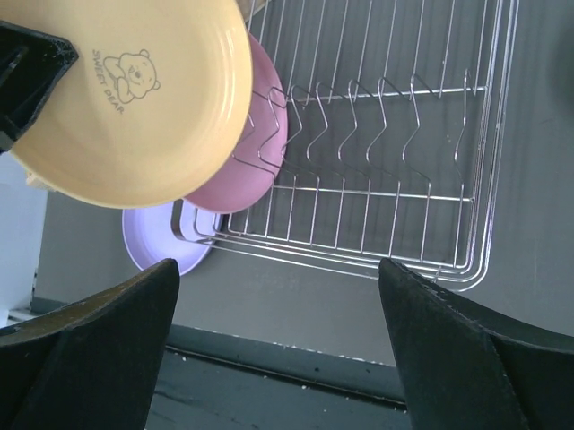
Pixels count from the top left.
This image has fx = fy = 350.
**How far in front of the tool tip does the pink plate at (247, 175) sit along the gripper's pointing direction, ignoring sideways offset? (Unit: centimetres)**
Approx. 22.2 centimetres.

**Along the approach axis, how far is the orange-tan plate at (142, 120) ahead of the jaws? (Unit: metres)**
Approx. 0.158 metres.

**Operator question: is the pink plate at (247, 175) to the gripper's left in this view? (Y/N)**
Y.

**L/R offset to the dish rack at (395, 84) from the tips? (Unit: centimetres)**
Right 12.9 centimetres.

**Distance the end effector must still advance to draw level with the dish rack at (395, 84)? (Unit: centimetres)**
Approx. 29.2 centimetres.

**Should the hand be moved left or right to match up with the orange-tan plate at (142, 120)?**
Left.

